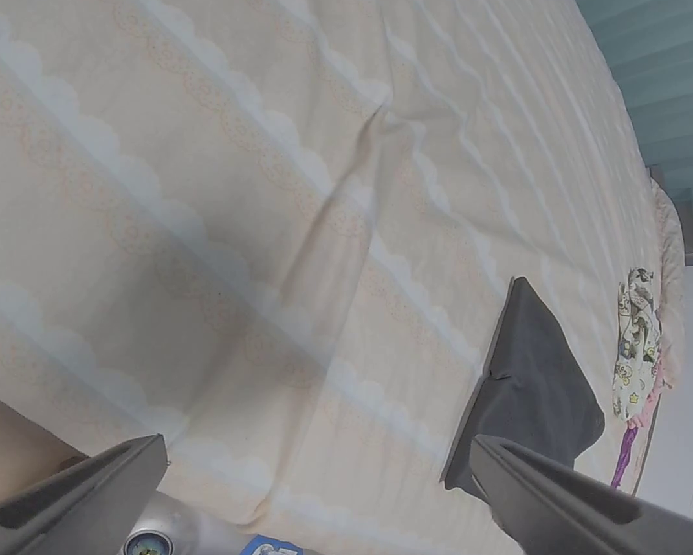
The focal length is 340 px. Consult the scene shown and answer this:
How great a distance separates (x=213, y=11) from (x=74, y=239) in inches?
5.87

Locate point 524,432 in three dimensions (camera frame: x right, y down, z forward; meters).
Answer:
(0.171, 0.145, 0.283)

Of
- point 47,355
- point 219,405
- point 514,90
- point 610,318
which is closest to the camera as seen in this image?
point 47,355

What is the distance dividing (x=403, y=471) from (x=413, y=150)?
22.9cm

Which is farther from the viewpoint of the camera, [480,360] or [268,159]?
[480,360]

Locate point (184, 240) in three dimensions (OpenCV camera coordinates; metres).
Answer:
(-0.075, -0.017, 0.145)

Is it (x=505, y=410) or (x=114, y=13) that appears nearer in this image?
(x=114, y=13)

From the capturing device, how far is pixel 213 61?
6.10 inches

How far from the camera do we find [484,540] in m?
0.29

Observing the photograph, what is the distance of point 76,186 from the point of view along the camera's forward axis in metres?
0.12

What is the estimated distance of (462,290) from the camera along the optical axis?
0.26m

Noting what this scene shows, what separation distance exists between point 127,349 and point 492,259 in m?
0.28

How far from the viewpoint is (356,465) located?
7.71 inches

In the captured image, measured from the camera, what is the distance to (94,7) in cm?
11.4

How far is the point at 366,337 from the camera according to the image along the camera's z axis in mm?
203

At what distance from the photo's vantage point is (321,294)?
184 mm

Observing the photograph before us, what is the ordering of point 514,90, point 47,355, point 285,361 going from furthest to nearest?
point 514,90 > point 285,361 > point 47,355

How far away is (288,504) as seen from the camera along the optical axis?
0.17 m

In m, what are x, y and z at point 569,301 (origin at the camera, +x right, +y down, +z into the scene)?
(0.302, 0.031, 0.410)

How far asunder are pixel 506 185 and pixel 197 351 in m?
0.31

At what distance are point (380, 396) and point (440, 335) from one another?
7.0 cm

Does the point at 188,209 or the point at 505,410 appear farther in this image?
the point at 505,410

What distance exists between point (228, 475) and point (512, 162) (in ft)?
1.22
